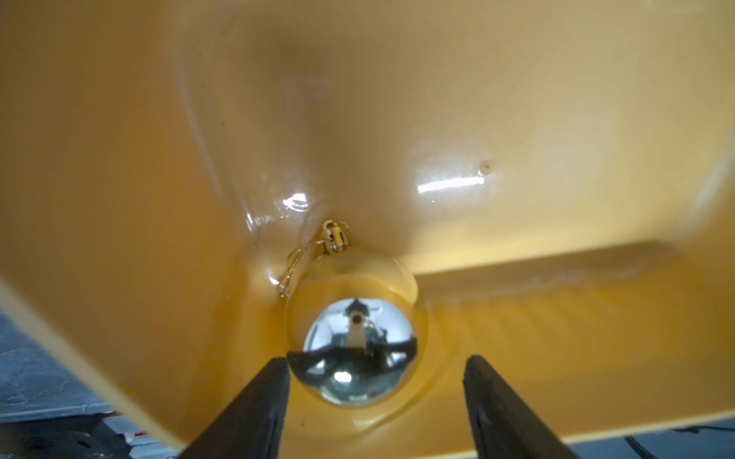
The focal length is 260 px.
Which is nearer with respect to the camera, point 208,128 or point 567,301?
point 208,128

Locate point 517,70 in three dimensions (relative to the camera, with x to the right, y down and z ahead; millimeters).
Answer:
(52, -52, 92)

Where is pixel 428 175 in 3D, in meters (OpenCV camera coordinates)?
(0.024, -0.020, 0.108)

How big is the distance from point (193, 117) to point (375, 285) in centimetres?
8.6

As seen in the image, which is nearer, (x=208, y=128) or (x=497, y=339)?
(x=208, y=128)

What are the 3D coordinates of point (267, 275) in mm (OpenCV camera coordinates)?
(-50, 22, 125)

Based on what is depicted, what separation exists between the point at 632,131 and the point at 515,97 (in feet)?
0.18

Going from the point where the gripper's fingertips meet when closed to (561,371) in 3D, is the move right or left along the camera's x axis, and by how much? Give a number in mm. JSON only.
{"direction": "right", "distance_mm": 81}

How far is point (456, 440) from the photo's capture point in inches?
3.75

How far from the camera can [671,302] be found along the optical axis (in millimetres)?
120

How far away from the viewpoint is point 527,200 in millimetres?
116

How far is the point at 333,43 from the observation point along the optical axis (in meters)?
0.09

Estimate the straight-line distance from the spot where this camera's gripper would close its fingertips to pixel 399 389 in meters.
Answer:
0.02

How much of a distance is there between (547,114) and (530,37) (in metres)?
0.03

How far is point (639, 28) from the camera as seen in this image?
88mm

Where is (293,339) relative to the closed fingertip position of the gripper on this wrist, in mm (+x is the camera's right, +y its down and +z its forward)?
(-30, -10, 3)

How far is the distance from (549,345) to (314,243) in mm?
117

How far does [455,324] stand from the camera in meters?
0.13

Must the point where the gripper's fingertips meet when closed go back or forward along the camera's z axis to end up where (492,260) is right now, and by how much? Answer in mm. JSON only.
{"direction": "forward", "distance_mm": 35}

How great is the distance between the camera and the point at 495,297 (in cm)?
13.5

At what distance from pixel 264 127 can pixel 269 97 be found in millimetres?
10

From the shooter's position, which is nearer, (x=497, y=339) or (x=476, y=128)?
(x=476, y=128)

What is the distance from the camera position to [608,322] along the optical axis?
0.12m

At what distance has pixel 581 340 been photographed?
0.386ft
